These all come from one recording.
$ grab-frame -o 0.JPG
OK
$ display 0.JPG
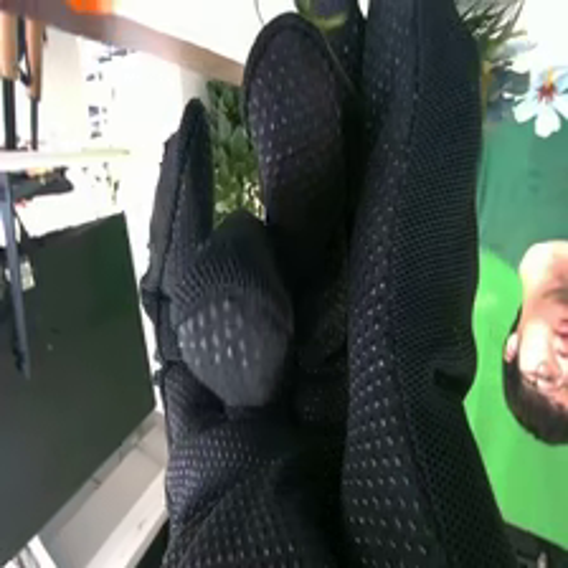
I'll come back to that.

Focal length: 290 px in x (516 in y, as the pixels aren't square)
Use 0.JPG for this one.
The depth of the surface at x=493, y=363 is 111.4 centimetres.
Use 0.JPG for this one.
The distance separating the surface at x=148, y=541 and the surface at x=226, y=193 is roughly 154.1 centimetres.
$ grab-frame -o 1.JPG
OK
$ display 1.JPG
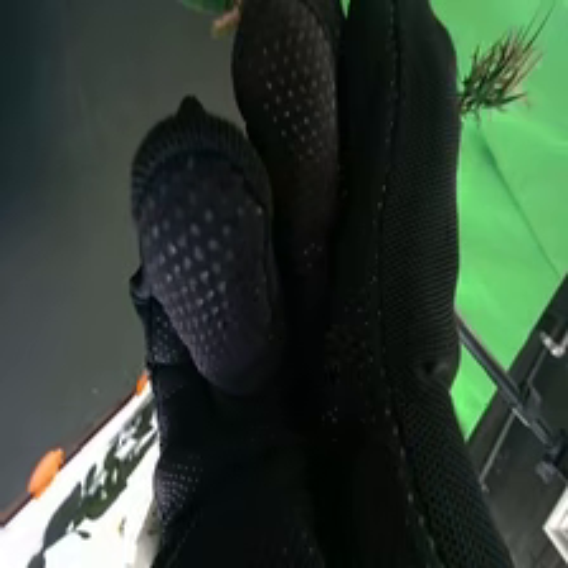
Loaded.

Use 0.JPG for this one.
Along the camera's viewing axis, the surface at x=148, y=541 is 197.3 centimetres out.
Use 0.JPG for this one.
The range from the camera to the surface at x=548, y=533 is 117.1 centimetres.
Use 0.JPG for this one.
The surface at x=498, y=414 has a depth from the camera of 115.1 centimetres.
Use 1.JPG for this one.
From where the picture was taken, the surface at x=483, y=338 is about 118.0 centimetres away.
